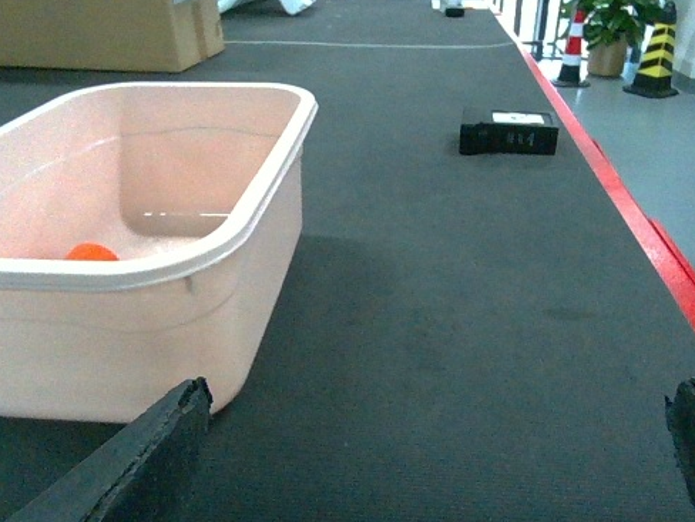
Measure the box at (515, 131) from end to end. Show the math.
True size ≈ 14.2 cm
Edge pixels: (459, 131), (558, 131)
Size in the image = 558 - 459 = 99 px
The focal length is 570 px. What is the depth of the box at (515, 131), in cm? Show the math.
Distance = focal length * true size / size in the image = 570 * 14.2 / 99 = 81.8 cm
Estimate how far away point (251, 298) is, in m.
0.382
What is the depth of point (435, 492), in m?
0.344
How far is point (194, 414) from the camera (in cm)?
9.8
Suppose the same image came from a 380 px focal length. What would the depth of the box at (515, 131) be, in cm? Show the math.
Distance = focal length * true size / size in the image = 380 * 14.2 / 99 = 54.5 cm
